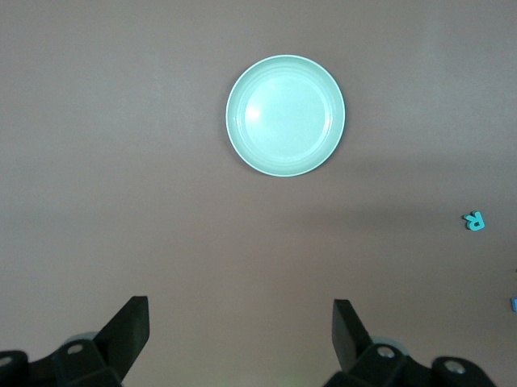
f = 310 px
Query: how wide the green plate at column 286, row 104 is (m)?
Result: Approximately 0.197 metres
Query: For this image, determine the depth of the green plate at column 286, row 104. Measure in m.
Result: Approximately 0.538 metres
